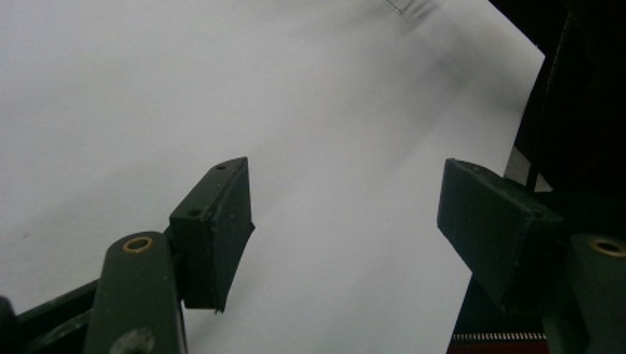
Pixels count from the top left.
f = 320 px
How far is the spot at pixel <377, 304> from me, looking through this camera?
a: 40 mm
b: 106 mm
c: 173 mm
d: 65 mm
-> c
Between the spot at pixel <307, 53> and the spot at pixel <278, 59>, what's the distance?
a: 28 mm
b: 16 mm
c: 9 mm
d: 49 mm
-> a
I want to know how far the spot at pixel <307, 53> is from the camera.
a: 596 mm
b: 377 mm
c: 239 mm
-> c
is the camera less than 500 mm away from the spot at pixel <278, 59>
a: No
b: Yes
-> b
